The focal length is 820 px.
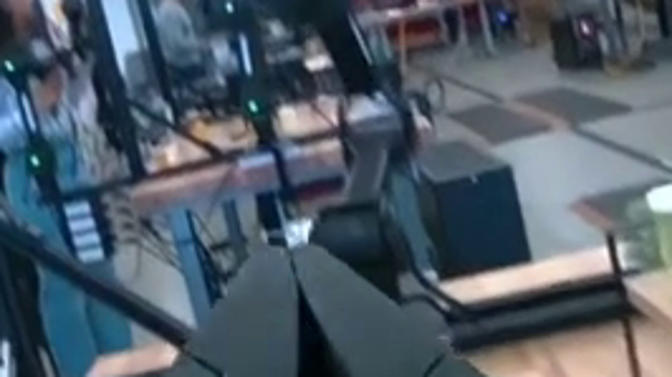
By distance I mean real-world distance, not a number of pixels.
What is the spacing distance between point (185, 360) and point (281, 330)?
1.1 centimetres

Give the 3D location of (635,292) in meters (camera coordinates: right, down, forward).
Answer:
(0.178, 0.061, 0.523)

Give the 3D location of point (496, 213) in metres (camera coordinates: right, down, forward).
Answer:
(0.485, 0.073, 2.630)

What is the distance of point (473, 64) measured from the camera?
564.3cm

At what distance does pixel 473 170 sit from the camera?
2.660 m

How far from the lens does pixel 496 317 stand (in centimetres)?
85.3

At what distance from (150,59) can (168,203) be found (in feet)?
3.178

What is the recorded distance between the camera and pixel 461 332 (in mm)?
826

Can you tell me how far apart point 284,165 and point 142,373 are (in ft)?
4.723

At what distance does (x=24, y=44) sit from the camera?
2.114 metres

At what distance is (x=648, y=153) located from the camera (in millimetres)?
4124

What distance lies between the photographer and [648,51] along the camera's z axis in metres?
5.723

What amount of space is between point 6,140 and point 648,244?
202.0 centimetres

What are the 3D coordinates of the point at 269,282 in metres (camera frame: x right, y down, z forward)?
(-0.008, 0.010, 0.088)

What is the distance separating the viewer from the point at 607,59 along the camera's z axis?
570.1cm

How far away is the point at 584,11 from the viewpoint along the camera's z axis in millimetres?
5596
